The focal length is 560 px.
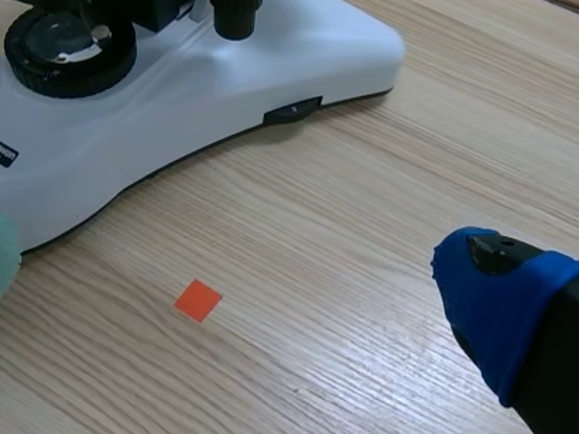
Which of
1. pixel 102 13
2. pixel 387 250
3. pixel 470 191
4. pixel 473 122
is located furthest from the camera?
pixel 473 122

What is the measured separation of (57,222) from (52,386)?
0.08 metres

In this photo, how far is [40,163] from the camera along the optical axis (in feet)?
0.87

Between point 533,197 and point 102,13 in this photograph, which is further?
point 533,197

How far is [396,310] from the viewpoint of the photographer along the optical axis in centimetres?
31.0

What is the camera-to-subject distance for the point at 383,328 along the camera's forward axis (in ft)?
0.99

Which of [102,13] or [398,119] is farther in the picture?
[398,119]

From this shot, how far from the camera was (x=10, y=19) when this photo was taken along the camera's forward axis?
0.40 meters

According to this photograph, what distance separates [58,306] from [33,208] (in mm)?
54

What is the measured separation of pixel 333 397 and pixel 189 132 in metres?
0.17

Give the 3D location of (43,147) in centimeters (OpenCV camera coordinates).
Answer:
(-12.1, -3.4, 26.7)

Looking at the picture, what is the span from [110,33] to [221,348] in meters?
0.17

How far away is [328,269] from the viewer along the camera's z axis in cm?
31.9

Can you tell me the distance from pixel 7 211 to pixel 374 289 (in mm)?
199

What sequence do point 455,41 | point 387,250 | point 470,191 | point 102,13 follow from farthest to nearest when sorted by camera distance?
1. point 455,41
2. point 470,191
3. point 387,250
4. point 102,13

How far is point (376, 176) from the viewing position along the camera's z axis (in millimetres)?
361

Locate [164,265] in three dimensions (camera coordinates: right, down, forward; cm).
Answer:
(-7.0, 2.7, 30.7)

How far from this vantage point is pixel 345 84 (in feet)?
1.20

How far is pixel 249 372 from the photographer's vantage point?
0.28 meters

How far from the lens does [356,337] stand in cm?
29.9

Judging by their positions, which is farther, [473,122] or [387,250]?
[473,122]

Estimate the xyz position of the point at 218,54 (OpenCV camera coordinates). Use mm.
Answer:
(-41, -93, 319)

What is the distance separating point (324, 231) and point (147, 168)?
110 millimetres
